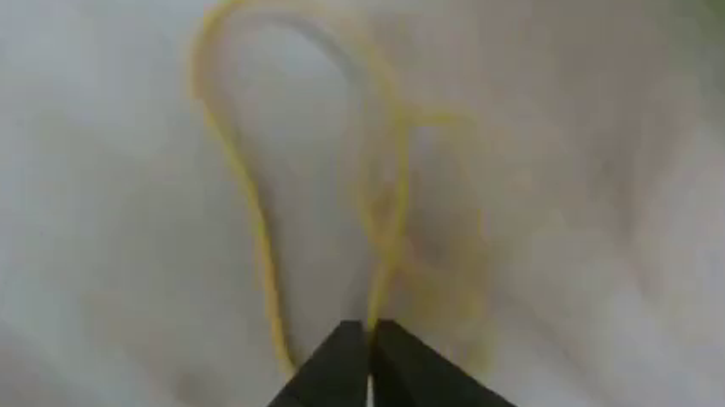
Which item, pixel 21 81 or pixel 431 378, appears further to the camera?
pixel 21 81

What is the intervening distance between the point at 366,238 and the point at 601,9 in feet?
0.204

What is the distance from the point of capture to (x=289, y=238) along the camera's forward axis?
0.113 metres

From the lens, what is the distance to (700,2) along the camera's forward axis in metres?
0.113

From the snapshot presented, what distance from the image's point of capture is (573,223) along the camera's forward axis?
11.7cm

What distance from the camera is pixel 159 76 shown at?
0.108 meters

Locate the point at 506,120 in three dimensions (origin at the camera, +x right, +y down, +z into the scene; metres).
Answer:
(0.028, -0.016, 0.113)

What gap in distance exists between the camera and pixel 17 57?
0.106 meters

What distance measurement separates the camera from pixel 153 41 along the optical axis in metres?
0.107

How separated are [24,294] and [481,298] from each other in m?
0.097

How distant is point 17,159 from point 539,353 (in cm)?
11.7

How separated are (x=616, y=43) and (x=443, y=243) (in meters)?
0.050

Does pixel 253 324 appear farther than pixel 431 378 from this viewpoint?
Yes

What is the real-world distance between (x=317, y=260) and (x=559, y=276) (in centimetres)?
5.1

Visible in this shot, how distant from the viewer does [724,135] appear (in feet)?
0.381

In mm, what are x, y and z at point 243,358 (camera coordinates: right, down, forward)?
(-26, 34, 117)

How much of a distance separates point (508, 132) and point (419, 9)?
1.16 inches

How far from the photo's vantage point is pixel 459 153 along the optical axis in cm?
11.3

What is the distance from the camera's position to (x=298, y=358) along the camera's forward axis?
0.116 m

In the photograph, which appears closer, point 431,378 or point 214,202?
point 431,378

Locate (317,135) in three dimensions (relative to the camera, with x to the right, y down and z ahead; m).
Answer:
(-0.009, -0.013, 0.111)
